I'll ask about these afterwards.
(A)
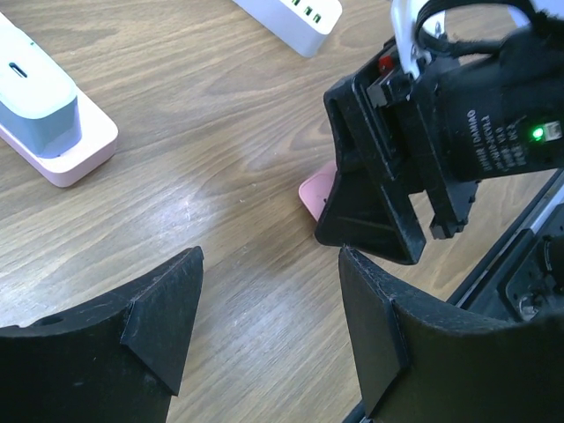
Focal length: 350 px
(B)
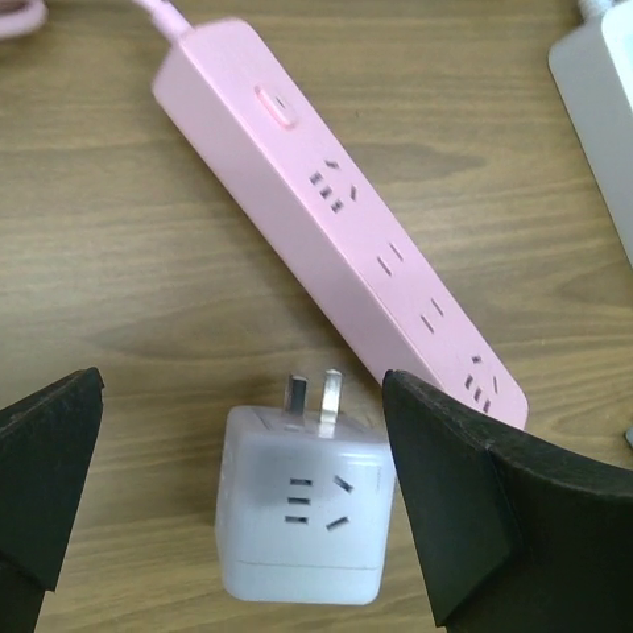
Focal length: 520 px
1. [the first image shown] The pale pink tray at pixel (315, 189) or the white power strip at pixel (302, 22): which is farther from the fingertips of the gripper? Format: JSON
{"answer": "white power strip"}
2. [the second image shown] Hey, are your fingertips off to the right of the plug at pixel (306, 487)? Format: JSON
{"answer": false}
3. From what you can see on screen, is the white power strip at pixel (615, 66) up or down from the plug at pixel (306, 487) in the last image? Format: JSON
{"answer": "up"}
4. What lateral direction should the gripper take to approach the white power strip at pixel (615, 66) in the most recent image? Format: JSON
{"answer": "right"}
